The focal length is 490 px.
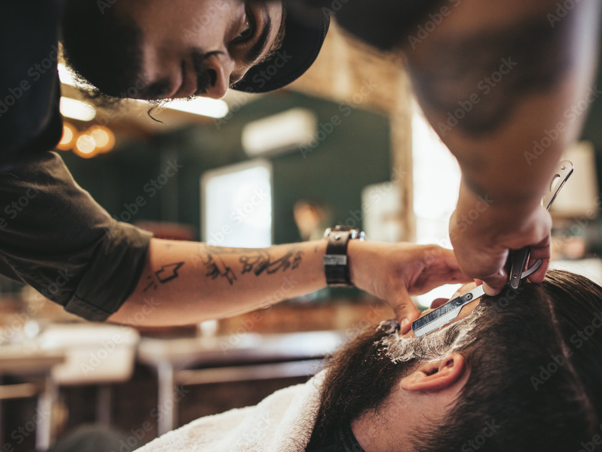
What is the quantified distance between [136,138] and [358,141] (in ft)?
11.9

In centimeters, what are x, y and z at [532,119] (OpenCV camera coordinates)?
(21, -10, 45)

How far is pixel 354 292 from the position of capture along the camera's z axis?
554cm

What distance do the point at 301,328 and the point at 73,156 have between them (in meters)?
4.68

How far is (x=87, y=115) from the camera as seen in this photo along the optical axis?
495cm

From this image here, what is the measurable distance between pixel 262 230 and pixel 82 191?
210 inches

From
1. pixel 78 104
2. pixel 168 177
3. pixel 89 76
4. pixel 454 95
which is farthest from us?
pixel 168 177

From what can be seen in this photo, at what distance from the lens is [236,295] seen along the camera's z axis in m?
1.23

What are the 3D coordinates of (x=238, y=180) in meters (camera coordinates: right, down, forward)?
(-0.88, -0.63, 6.76)

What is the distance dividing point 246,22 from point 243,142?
19.3ft

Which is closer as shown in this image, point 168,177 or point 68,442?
point 68,442

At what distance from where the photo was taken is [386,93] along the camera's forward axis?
619 centimetres

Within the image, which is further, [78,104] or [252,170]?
[252,170]

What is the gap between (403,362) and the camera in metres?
0.92

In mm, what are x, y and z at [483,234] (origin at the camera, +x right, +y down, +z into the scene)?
(218, 10, 585)

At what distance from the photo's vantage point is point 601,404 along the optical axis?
0.77 m

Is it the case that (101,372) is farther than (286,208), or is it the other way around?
(286,208)

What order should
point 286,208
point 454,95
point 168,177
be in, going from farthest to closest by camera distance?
1. point 168,177
2. point 286,208
3. point 454,95

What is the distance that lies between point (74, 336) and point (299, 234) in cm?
338

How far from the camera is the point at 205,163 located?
725 cm

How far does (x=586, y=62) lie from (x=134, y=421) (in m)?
3.28

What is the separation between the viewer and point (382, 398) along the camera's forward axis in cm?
90

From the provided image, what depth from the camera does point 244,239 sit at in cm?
673
